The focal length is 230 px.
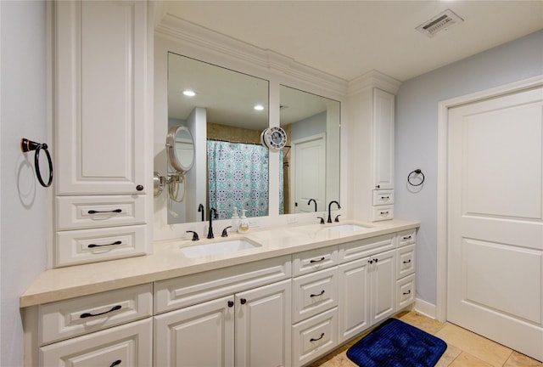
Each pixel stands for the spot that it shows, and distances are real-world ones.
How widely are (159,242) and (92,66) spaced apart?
3.62 feet

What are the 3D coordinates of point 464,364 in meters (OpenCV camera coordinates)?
(1.44, 1.34, 1.75)

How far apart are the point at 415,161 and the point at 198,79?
2.29m

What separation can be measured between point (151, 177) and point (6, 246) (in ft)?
2.11

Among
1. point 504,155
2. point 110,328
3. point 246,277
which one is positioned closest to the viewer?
point 110,328

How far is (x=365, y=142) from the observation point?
2564 millimetres

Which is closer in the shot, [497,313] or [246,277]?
[246,277]

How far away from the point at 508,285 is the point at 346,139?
75.6 inches

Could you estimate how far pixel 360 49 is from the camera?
6.63ft

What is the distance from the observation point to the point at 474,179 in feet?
6.95

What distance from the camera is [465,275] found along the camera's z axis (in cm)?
219

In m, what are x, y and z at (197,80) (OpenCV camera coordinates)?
(-0.59, -0.81, 1.85)

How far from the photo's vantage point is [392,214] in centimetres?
267

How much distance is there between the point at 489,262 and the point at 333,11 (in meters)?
2.41

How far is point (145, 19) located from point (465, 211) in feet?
9.56

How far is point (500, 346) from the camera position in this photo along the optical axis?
195 centimetres

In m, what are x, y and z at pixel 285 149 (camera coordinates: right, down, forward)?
(0.14, -0.34, 2.30)

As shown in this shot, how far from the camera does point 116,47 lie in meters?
1.23

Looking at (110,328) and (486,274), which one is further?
(486,274)

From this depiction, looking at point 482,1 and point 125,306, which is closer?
point 125,306

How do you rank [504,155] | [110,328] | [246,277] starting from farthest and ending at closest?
[504,155] → [246,277] → [110,328]

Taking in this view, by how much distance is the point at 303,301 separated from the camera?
5.27 ft

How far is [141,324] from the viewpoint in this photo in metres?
1.08
